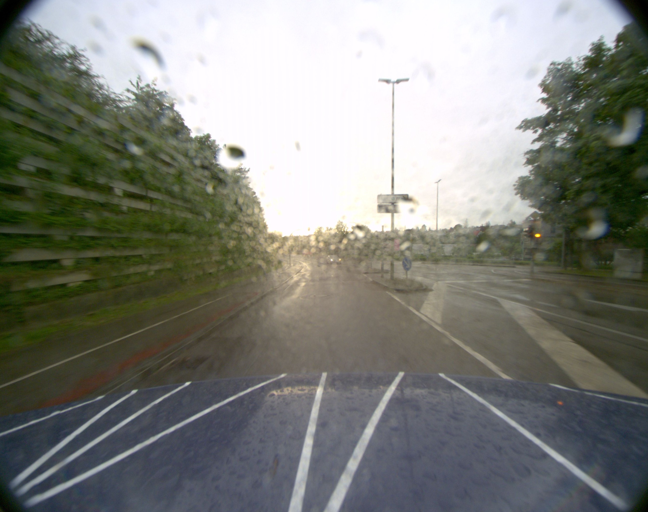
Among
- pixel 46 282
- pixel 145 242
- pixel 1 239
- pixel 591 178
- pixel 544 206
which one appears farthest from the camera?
pixel 544 206

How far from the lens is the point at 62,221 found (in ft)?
19.0

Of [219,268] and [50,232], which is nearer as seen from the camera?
[50,232]

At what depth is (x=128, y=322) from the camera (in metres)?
5.79

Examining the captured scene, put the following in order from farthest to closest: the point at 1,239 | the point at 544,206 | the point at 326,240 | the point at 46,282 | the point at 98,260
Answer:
the point at 326,240 > the point at 544,206 > the point at 98,260 > the point at 46,282 > the point at 1,239

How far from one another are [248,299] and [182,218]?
20.6ft

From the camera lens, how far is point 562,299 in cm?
768

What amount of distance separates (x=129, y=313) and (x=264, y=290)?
485 centimetres

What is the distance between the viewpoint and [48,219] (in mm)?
5586

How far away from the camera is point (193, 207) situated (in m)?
12.3

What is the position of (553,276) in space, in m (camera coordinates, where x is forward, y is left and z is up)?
(14.08, -14.10, -1.11)

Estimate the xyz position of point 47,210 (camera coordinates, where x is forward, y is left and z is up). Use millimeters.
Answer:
(5464, 6669, 1149)

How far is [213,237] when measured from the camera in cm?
1315

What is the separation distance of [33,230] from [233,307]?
468cm

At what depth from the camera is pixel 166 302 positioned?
7.90 meters

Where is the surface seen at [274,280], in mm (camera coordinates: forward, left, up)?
(15099, 3385, -1466)

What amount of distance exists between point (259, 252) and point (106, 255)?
57.2 feet

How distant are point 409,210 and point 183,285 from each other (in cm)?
1094

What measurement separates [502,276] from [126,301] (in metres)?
19.3

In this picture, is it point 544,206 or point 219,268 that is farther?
point 544,206

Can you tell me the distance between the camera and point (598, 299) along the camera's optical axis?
7536mm

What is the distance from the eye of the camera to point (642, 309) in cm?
614

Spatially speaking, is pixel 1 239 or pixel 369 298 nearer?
pixel 1 239
